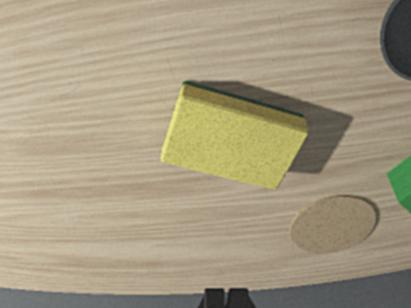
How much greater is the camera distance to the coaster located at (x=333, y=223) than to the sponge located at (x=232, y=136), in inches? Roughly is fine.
4 in
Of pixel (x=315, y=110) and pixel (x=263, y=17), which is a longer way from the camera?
pixel (x=315, y=110)
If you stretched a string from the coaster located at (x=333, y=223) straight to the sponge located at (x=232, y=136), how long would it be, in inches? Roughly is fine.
7 in
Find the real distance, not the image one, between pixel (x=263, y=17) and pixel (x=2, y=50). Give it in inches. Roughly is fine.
9 in
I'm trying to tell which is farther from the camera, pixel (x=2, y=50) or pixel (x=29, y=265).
pixel (x=29, y=265)
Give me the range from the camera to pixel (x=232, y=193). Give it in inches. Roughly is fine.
16 in
